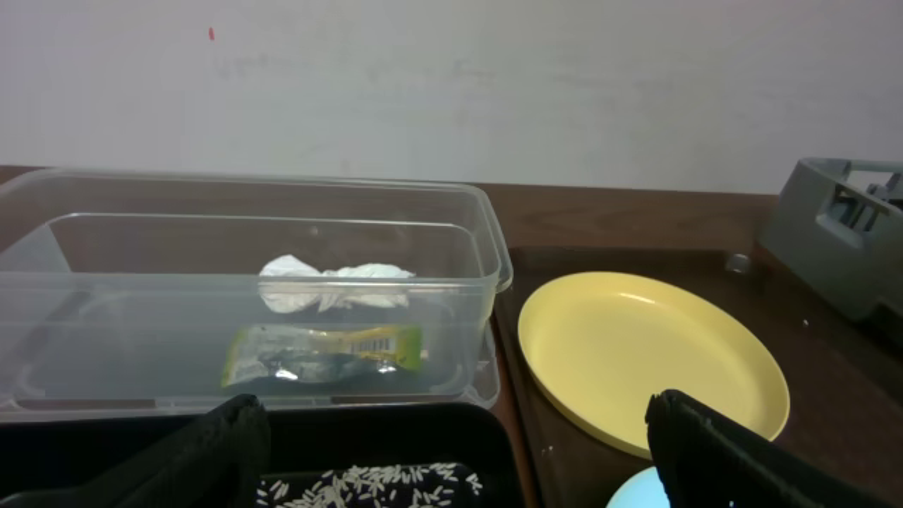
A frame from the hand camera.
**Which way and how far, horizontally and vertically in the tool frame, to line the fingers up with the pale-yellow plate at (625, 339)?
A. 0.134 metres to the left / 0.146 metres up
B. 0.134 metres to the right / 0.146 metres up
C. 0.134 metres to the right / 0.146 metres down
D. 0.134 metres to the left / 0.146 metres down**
C. 0.134 metres to the right / 0.146 metres down

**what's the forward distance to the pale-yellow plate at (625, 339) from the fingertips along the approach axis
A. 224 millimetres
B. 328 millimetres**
A. 224 millimetres

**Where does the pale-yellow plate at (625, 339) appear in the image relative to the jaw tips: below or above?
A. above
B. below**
A. above

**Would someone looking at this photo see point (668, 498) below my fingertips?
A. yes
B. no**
A. yes

